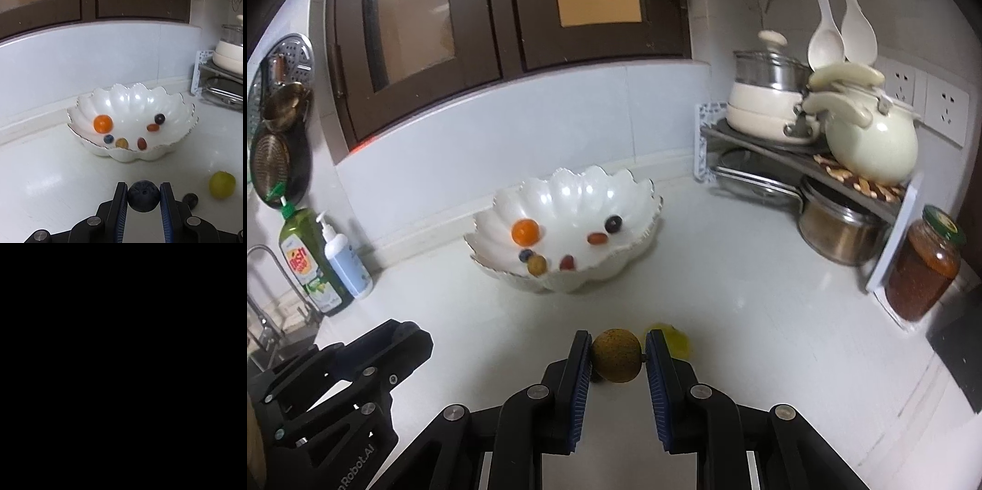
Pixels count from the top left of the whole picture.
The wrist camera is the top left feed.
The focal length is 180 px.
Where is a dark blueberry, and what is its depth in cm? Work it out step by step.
Pixel: (143, 197)
Endpoints: (130, 187), (157, 205)
Size in pixels = √((157 − 130)² + (205 − 187)²) = 32 px
True size ≈ 2.1 cm
Depth = focal length × true size / size in pixels = 180 × 2.1 / 32 = 11.8 cm
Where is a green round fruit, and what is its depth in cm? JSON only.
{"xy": [222, 184], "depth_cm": 26.6}
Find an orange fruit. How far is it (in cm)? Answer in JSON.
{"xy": [103, 123], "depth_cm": 39.7}
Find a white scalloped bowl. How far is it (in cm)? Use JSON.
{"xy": [134, 101], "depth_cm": 49.5}
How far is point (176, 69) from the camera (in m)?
0.584
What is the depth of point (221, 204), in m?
0.279
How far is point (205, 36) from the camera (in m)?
0.559
